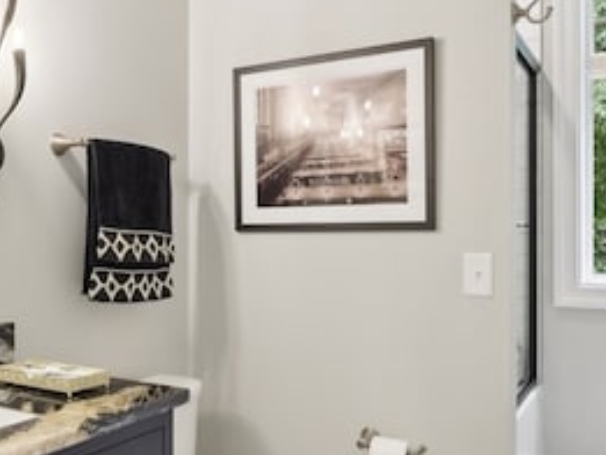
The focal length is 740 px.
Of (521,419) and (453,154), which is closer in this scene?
(453,154)

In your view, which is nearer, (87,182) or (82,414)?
(82,414)

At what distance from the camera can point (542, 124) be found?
3.75m

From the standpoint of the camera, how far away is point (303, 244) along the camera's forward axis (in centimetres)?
246

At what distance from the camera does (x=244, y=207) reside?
8.34ft

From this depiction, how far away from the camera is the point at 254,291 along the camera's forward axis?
2528mm

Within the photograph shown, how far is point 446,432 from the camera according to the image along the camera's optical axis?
2249mm

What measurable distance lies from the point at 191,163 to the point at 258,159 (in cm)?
27

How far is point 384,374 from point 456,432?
0.26 metres

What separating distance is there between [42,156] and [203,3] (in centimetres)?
97

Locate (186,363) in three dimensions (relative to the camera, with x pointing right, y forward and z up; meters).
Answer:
(-0.42, 2.59, -0.48)

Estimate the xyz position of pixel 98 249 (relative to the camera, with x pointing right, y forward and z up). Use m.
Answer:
(-0.57, 1.98, -0.06)

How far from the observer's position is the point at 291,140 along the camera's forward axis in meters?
2.47

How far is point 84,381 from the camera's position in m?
1.50

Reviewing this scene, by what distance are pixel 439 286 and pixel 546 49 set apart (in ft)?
6.32

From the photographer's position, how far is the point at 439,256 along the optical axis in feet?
7.47

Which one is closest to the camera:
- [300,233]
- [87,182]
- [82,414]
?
[82,414]

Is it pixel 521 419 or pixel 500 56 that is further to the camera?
pixel 521 419

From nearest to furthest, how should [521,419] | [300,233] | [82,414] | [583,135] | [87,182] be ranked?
[82,414] < [87,182] < [300,233] < [521,419] < [583,135]

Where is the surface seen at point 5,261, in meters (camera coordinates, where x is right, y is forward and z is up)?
(-0.76, 1.79, -0.09)

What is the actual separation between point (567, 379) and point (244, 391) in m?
1.82

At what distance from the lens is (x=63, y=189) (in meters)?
1.99

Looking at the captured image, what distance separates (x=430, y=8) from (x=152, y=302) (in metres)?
1.23
